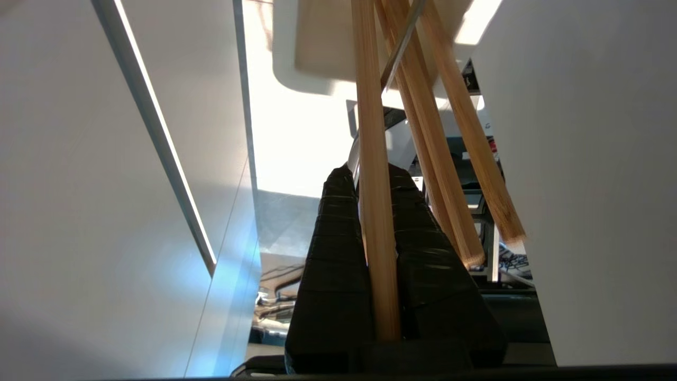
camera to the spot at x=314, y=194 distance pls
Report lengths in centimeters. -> 122.4
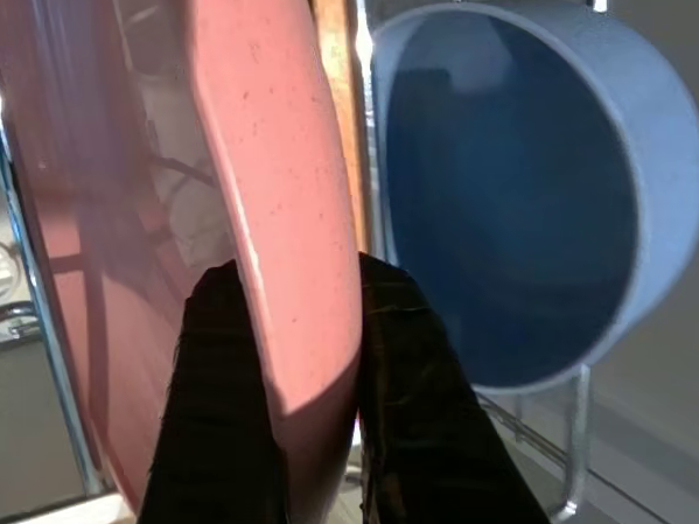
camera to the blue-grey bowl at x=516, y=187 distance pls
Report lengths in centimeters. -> 23.8
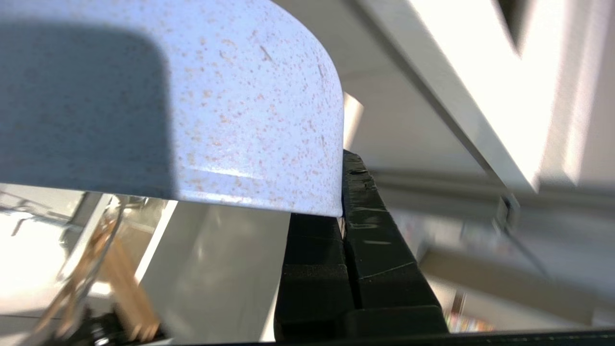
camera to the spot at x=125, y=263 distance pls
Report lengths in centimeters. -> 34.3
